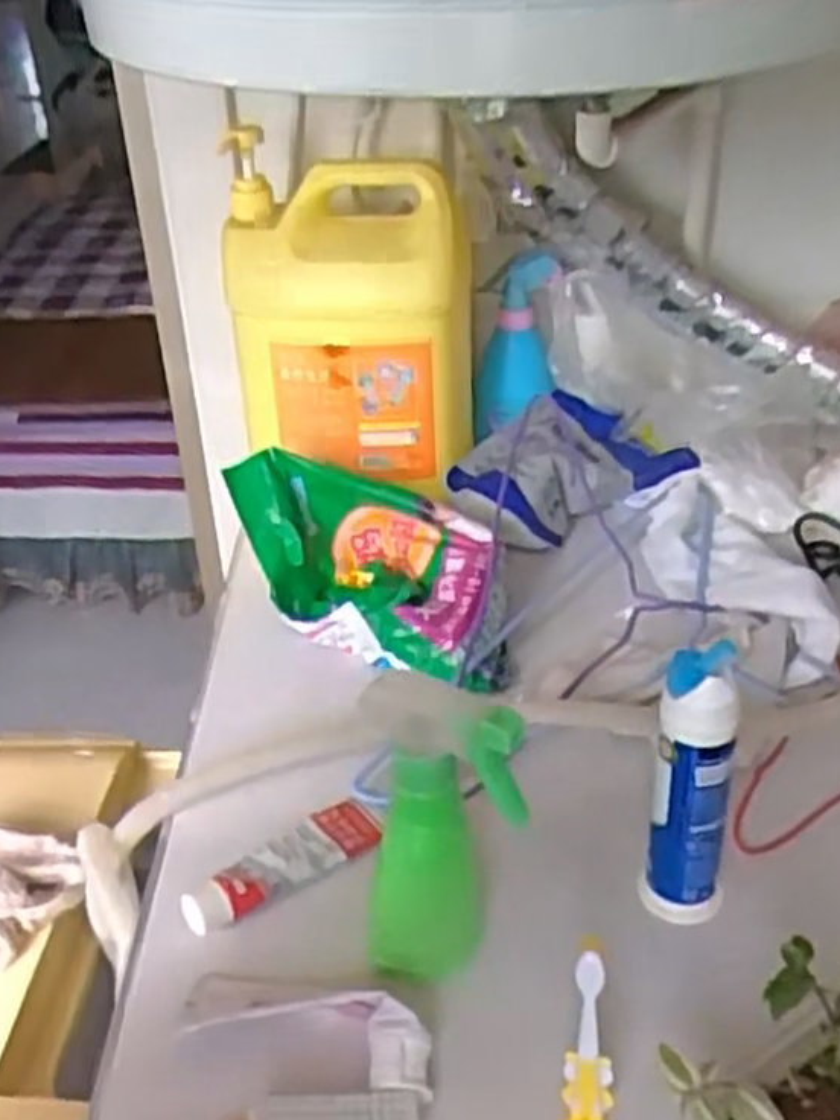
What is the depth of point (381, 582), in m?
0.823
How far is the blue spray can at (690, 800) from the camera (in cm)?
61.9
